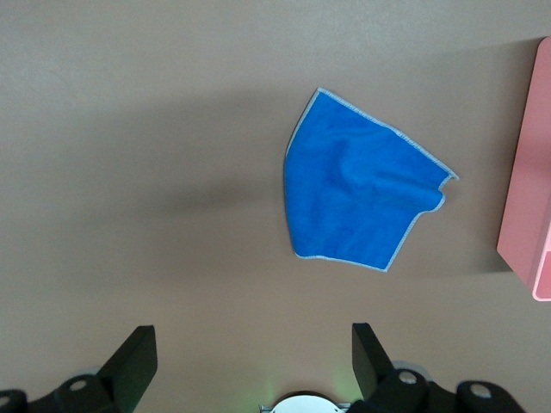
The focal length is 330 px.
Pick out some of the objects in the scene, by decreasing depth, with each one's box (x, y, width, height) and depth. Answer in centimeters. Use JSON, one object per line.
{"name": "blue cloth", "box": [285, 89, 172, 182], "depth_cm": 45.7}
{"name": "pink plastic box", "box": [498, 37, 53, 264], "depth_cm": 43.7}

